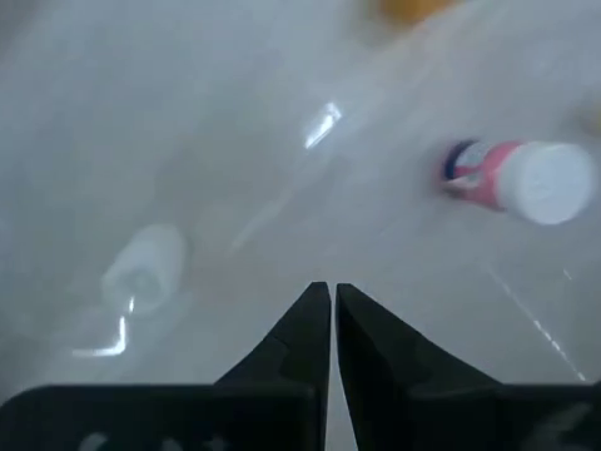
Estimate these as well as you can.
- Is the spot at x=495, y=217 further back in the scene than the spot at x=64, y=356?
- yes
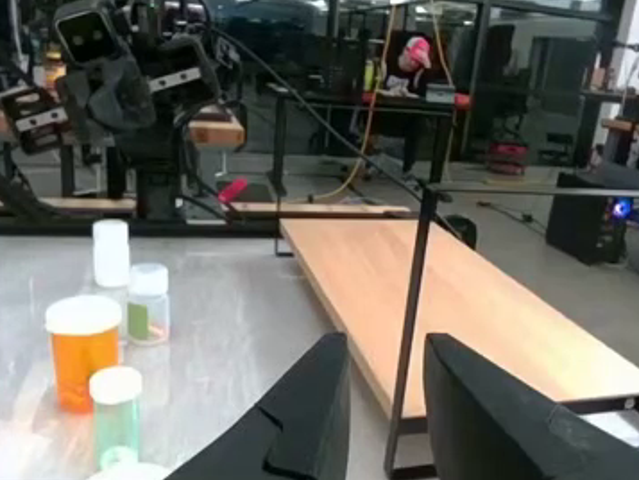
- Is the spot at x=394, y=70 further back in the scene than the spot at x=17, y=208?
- yes
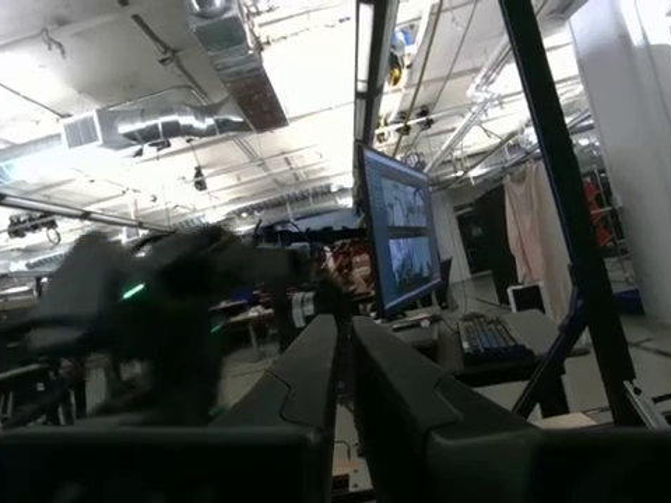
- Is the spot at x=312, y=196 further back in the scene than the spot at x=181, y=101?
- yes
